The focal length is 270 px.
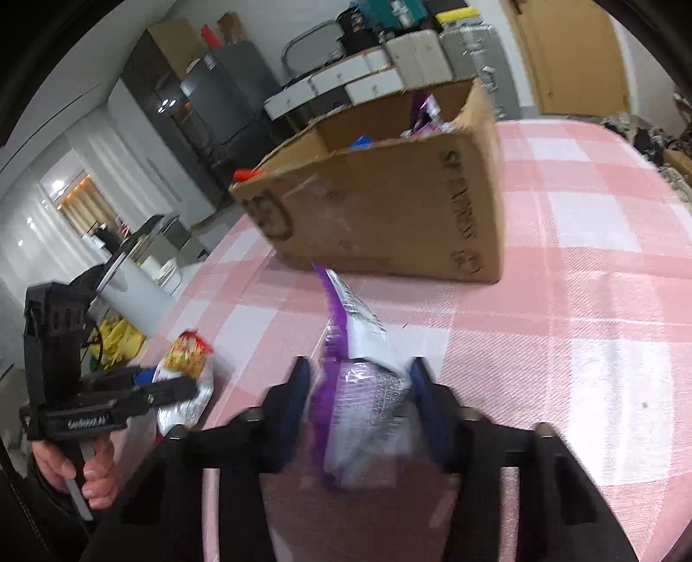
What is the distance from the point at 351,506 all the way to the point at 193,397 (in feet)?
0.45

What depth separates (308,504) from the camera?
0.413ft

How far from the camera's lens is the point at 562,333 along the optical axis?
125 mm

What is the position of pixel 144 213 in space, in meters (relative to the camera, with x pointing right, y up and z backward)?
(-3.063, 1.221, -2.720)

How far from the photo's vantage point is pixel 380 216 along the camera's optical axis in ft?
0.55

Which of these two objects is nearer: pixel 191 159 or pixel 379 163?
pixel 379 163

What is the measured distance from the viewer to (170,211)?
118.94 inches

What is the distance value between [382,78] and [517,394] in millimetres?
2046

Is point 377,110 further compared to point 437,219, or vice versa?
point 377,110

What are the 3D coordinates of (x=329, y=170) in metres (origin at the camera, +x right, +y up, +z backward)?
(-0.018, 0.079, -0.150)

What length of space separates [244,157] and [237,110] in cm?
53.9

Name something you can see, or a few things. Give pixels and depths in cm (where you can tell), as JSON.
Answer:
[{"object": "purple snack bag", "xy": [363, 381], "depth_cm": 10.7}, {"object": "noodle bag", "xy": [186, 359], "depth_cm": 16.5}, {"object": "white bin", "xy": [129, 285]}]

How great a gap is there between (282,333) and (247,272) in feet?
0.50

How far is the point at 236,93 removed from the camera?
5.230 feet

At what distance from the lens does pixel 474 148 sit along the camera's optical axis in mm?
104

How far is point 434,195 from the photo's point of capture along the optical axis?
0.445ft

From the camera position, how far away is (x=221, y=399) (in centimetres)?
21.2

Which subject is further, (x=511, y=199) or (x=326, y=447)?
(x=511, y=199)
